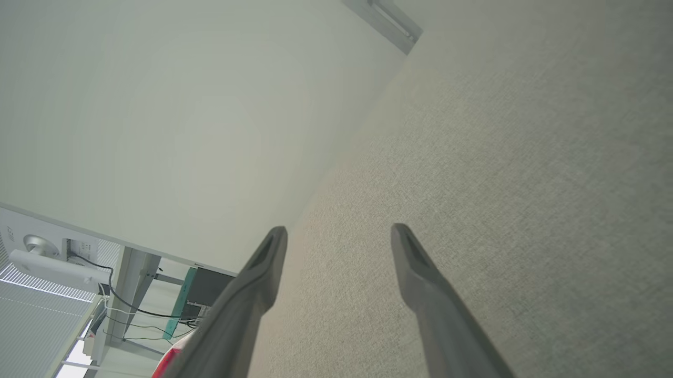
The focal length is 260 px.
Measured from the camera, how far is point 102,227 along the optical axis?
803mm

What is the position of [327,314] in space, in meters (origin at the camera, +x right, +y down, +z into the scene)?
(-0.008, 0.132, 0.271)

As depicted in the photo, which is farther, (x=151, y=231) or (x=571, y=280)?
(x=151, y=231)

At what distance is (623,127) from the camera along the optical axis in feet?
0.41

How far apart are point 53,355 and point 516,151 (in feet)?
7.26

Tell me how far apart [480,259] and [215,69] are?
68.2cm

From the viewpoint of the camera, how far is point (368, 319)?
0.22 meters

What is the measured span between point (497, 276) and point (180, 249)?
96.9cm

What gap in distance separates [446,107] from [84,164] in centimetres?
91.7

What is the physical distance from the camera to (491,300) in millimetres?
149

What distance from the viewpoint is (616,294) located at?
10.8 centimetres

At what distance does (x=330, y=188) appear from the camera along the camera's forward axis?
42.1 centimetres

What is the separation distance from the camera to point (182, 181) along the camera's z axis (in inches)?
29.76

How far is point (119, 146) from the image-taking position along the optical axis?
2.249ft

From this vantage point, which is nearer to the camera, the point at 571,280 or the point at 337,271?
the point at 571,280

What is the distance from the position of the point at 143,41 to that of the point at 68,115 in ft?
0.95

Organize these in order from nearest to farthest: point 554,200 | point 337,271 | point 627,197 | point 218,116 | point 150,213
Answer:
point 627,197 → point 554,200 → point 337,271 → point 218,116 → point 150,213

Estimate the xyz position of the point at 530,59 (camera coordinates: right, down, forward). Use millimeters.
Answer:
(148, -98, 192)

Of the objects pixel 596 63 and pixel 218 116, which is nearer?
pixel 596 63

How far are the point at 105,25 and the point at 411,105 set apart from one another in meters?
0.69

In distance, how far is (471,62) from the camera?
0.822 feet

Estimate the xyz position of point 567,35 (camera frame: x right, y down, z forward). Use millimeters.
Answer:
(162, -107, 174)

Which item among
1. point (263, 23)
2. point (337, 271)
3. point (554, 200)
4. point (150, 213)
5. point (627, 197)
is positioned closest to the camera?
point (627, 197)
